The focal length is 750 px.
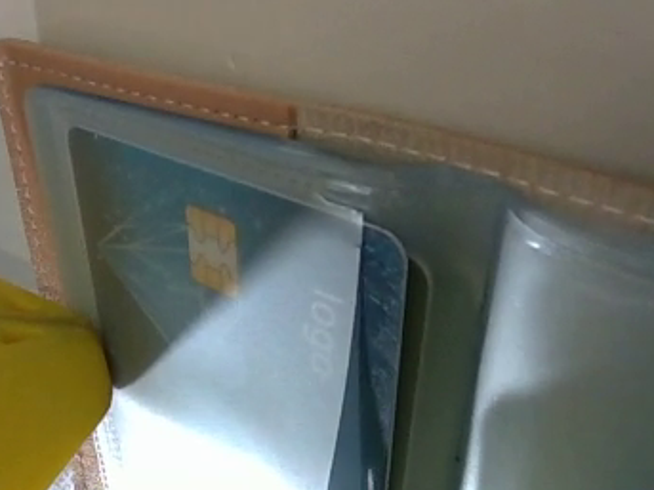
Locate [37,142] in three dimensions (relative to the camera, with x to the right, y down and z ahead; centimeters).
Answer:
(-4.6, -1.6, 11.5)

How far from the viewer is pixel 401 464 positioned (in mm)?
94

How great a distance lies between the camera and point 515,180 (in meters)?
0.08

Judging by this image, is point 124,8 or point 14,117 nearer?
point 124,8

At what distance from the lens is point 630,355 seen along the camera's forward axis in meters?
0.07

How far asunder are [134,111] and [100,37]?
0.048ft

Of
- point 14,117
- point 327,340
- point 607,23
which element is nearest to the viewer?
point 607,23

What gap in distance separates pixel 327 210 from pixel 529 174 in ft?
0.07

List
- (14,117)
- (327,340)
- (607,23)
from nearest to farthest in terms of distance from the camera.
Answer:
(607,23) < (327,340) < (14,117)

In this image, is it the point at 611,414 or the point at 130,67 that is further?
the point at 130,67

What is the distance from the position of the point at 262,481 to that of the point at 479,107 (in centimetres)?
6.6

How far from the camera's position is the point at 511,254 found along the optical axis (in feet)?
0.25

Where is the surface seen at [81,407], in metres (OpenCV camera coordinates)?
(-0.039, 0.026, 0.114)

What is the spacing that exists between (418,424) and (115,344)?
0.184ft

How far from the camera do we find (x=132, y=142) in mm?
101

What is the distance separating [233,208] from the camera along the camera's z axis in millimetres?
93

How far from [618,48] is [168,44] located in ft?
0.18

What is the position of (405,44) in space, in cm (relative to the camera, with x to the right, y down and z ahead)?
(0.8, -2.0, 7.8)

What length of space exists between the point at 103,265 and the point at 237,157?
0.04 meters

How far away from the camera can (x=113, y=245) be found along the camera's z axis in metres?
0.11

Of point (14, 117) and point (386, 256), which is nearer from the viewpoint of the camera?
point (386, 256)

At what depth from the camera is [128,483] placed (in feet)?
0.46

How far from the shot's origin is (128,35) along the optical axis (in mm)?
102
